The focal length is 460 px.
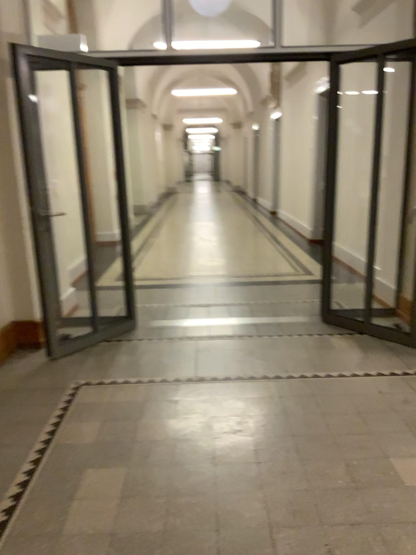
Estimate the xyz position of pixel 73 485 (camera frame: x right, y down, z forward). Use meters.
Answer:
(-0.58, 0.93, 2.02)

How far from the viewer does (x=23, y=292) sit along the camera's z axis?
3.57 m

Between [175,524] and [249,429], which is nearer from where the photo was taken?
[175,524]

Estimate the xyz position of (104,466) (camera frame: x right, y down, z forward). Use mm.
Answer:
(-477, 901, 2150)

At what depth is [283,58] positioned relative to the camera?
11.9ft

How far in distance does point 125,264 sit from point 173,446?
1864 millimetres

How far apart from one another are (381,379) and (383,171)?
210 centimetres

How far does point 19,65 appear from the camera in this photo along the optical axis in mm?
3396

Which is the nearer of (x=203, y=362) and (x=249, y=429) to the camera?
(x=249, y=429)

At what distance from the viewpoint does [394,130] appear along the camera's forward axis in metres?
3.99

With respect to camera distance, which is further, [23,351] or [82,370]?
[23,351]

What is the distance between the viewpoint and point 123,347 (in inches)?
138

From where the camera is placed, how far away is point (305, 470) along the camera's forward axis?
2072mm

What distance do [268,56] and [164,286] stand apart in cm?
245

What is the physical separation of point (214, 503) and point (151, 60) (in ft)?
10.1

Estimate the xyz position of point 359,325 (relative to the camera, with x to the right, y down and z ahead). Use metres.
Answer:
(1.22, 0.43, 3.72)

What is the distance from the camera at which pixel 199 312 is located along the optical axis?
419 centimetres

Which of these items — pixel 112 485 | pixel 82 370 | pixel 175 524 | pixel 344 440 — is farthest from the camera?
pixel 82 370

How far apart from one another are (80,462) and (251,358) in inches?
56.5

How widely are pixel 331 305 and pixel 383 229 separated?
2.82 ft

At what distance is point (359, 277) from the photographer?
497cm

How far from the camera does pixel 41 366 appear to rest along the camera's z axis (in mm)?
3203

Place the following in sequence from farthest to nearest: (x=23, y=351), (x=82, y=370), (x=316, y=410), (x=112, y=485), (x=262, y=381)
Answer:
(x=23, y=351) → (x=82, y=370) → (x=262, y=381) → (x=316, y=410) → (x=112, y=485)
